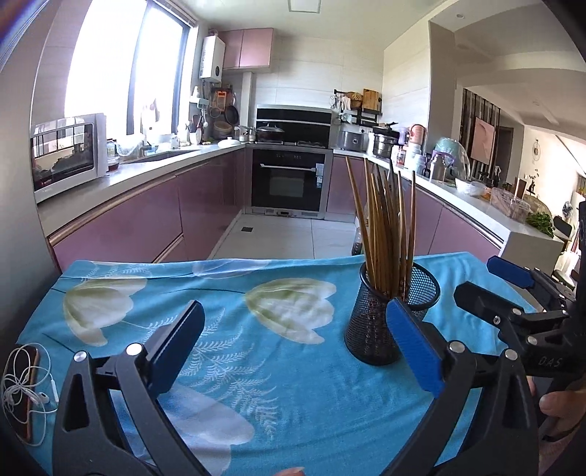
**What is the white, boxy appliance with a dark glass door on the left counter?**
It looks like a microwave oven.

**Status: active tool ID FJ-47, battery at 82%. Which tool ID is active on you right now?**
The active tool ID is FJ-47.

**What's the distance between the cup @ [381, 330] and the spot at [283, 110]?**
Roughly 107.3 inches.

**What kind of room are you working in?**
I'm working in a kitchen.

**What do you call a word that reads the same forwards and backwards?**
A palindrome

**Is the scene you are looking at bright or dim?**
Bright, with daylight

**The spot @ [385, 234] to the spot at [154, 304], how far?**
Straight line: 12.4 inches.

